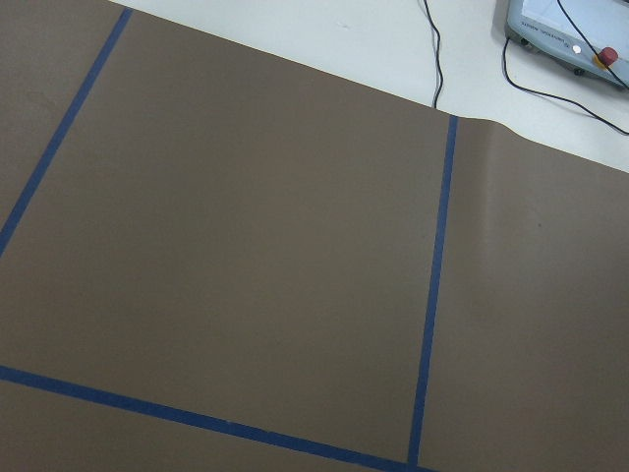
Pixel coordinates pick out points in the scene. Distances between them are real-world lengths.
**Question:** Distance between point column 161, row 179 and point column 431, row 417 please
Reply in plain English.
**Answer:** The estimated distance from point column 431, row 417 to point column 161, row 179 is 0.34 m.

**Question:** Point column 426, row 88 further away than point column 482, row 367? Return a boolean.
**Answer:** true

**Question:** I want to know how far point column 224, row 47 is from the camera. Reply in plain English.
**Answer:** Measured from the camera, point column 224, row 47 is 0.52 m away.

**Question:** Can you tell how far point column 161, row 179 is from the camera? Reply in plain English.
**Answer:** The range from the camera to point column 161, row 179 is 0.45 m.

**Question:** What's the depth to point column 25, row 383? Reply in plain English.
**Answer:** From where the picture was taken, point column 25, row 383 is about 0.37 m away.

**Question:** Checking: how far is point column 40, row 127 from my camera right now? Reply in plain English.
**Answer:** In this image, the depth of point column 40, row 127 is roughly 0.44 m.

